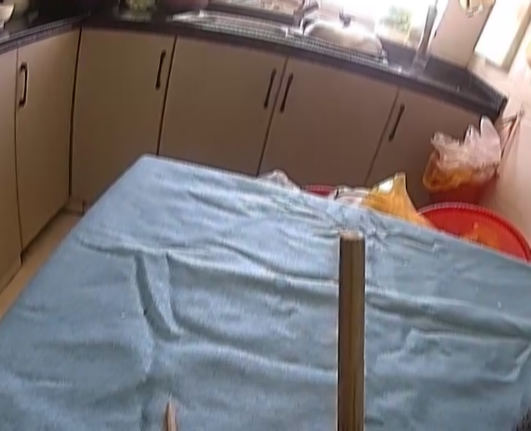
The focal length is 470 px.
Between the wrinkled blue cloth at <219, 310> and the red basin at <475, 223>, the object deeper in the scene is the red basin.
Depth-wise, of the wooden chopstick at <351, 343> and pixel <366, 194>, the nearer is the wooden chopstick at <351, 343>.
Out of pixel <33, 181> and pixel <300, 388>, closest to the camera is pixel <300, 388>.
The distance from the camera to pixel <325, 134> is 153.0cm.
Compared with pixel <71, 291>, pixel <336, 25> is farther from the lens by 118.6cm.
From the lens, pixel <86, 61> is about 150.0cm away.
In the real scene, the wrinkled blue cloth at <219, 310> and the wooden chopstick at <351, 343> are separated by 31.2cm, point to point.
